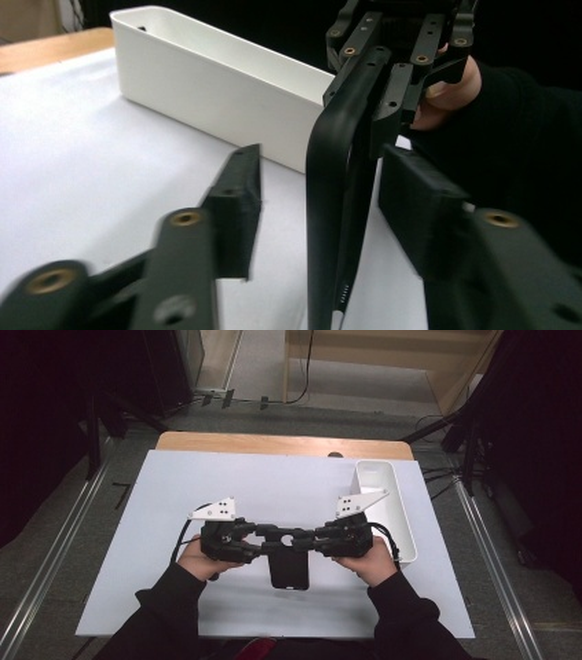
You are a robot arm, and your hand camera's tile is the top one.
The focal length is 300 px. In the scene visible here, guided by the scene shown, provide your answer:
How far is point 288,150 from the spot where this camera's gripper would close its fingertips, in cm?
22.4

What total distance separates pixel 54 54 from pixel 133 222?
35.6 centimetres

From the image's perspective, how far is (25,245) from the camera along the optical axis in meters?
0.202

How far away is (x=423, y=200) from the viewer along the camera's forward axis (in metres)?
0.078

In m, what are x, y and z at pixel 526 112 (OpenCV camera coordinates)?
(0.190, -0.043, 0.238)

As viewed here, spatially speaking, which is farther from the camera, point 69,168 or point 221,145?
point 221,145

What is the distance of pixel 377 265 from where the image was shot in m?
0.284

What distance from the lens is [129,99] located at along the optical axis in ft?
1.171

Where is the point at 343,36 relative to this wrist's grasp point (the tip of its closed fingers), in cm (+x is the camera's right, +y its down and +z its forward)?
(2.0, -7.5, 5.8)

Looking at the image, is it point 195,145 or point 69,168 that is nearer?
point 69,168

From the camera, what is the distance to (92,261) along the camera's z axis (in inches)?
8.16

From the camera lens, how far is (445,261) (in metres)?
0.077

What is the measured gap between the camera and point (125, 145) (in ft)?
0.998

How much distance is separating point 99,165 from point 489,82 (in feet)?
1.118

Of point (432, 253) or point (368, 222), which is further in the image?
point (368, 222)

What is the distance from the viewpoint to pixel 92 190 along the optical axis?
0.251 meters

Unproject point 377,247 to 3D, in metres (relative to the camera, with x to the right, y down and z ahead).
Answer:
(0.087, 0.083, 0.302)

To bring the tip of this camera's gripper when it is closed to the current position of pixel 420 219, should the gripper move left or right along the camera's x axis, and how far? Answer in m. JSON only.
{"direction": "right", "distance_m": 0.025}

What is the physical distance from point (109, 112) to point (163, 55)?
96 mm

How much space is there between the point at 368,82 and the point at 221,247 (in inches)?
3.41

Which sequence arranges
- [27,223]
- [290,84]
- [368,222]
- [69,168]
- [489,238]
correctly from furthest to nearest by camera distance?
1. [290,84]
2. [368,222]
3. [69,168]
4. [27,223]
5. [489,238]

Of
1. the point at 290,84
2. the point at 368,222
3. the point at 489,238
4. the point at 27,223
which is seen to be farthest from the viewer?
the point at 290,84

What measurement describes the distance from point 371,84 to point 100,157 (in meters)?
0.268

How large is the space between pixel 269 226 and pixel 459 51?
0.666 feet

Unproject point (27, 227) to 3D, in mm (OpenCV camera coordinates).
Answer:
(-189, 45, 212)

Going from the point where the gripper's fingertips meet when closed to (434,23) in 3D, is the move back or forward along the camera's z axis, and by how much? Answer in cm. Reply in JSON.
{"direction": "forward", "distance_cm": 5.0}

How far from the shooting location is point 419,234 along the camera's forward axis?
3.17 inches
